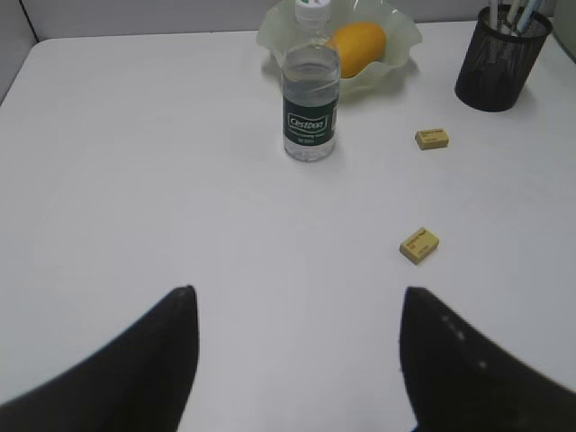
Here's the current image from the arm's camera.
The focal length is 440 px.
**If a spotlight sweeping sideways lit the yellow eraser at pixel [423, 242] first and then the bottle at pixel [310, 65], which way was it moving, right or left?**
Left.

**Sorting the yellow eraser and the bottle at pixel [310, 65] by pixel row counted from the top, largest first, which ends up first in the list: the yellow eraser or the bottle at pixel [310, 65]?**
The yellow eraser.

**Is the yellow eraser more or less of a hazard to an arm working on the left side of the view than to one on the right?**
Less.

